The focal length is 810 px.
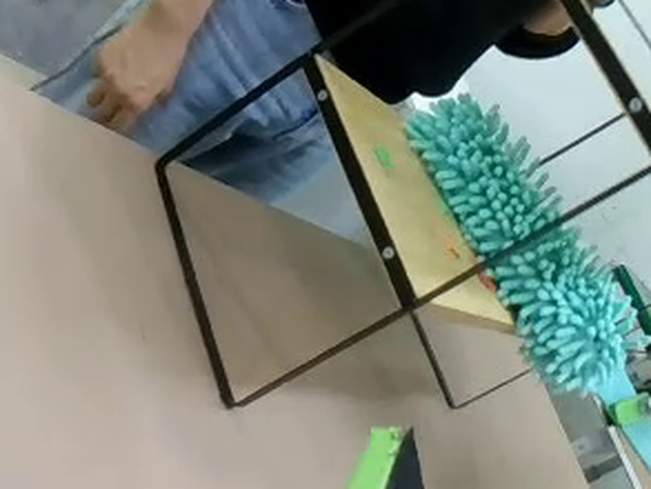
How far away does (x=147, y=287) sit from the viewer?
71.2 centimetres

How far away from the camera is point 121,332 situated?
0.632 m

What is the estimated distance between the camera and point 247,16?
842 mm

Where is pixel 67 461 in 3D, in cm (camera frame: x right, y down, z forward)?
(-16.8, 13.8, 49.0)

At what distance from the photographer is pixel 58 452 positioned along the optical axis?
487 millimetres

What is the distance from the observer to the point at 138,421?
58.7 cm

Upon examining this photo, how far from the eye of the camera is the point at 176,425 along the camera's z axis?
2.066 feet

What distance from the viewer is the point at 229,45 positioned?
2.799ft

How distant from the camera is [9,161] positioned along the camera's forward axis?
0.602m

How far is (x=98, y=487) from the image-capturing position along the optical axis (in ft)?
1.644
